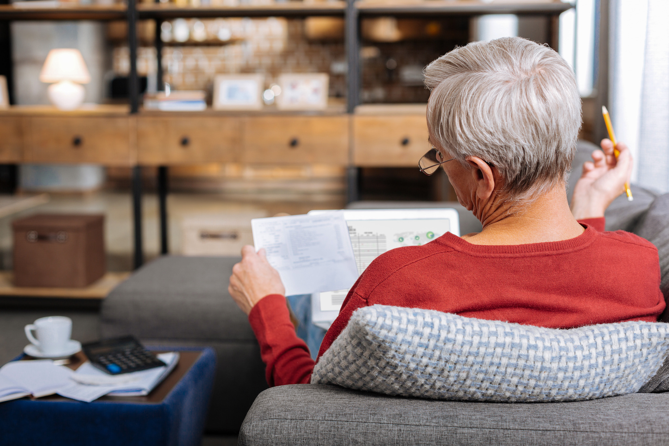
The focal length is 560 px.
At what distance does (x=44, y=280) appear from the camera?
263 centimetres

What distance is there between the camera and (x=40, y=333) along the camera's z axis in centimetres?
134

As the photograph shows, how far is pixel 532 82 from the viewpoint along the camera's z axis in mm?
657

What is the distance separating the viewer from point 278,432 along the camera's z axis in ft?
1.86

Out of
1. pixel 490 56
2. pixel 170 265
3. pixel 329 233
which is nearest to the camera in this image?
pixel 490 56

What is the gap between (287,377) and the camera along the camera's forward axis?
2.60 feet

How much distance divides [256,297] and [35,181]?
251 inches

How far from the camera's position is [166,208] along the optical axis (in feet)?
10.1

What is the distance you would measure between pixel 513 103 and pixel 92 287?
97.3 inches

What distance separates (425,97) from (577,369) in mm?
5197

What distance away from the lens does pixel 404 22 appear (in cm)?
646

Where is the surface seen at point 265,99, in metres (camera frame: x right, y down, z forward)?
(-0.77, -1.37, 6.21)

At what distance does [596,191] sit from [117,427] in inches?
43.8

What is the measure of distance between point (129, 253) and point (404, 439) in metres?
3.43

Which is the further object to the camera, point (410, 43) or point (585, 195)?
point (410, 43)

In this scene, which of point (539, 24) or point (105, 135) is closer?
point (105, 135)

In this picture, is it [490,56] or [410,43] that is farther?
[410,43]

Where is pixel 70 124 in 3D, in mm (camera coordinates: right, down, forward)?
(-1238, -461, 2623)

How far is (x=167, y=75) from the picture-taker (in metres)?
6.84

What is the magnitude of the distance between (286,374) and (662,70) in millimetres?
1437

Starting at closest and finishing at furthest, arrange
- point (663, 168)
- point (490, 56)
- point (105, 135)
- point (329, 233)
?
point (490, 56) < point (329, 233) < point (663, 168) < point (105, 135)

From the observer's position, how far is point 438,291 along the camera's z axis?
2.11ft

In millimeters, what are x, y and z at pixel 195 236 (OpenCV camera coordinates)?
(-677, 64, 2730)
